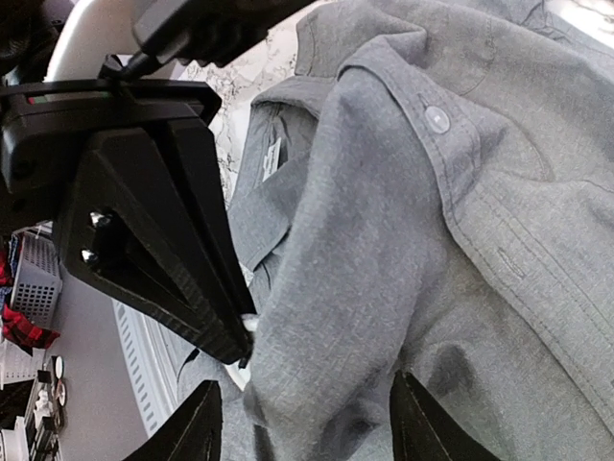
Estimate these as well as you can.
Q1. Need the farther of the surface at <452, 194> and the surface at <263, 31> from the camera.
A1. I think the surface at <452, 194>.

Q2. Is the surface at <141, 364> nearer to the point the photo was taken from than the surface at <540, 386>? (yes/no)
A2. No.

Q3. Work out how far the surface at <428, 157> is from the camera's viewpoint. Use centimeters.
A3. Looks like 12.2cm.

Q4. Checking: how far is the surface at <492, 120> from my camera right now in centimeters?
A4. Looks like 12.8cm.

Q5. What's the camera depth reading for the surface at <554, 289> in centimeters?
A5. It's roughly 11.6cm from the lens.

